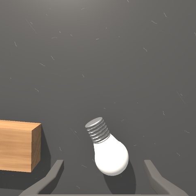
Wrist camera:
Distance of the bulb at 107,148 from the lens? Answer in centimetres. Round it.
It's roughly 19 cm from the lens.

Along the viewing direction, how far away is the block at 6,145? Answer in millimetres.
Somewhere near 203 mm.

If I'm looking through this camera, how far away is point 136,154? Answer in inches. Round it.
It's 9 in away.

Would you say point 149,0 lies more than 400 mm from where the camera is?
Nope

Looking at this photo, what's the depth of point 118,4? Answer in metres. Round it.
About 0.20 m.

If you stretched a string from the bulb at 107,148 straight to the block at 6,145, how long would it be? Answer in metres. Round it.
About 0.13 m, straight-line.

